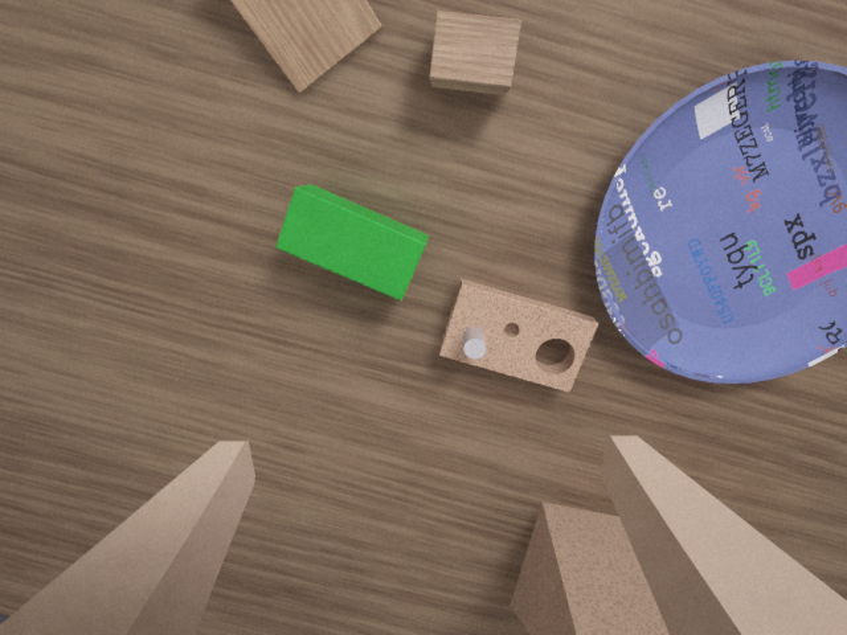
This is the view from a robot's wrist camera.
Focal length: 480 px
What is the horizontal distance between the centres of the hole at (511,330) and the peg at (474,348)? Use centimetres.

2.3

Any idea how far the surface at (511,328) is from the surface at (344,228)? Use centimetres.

11.6

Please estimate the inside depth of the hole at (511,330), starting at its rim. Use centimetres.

0.6

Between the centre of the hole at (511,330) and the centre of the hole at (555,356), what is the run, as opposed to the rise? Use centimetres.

3.1

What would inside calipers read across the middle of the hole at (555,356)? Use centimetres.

2.3

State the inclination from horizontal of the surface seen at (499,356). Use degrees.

0

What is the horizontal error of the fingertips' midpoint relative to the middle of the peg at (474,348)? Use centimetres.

4.2

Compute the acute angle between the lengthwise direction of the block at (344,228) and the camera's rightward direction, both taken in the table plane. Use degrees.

23

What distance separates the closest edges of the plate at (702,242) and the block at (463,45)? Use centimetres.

7.0

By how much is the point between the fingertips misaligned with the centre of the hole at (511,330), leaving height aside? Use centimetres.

5.2

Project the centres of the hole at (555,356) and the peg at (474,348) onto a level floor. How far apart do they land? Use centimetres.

5.1

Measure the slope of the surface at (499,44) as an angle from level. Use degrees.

0

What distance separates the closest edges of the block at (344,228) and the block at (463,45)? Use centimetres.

7.4

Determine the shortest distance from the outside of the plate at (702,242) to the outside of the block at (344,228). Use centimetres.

9.2

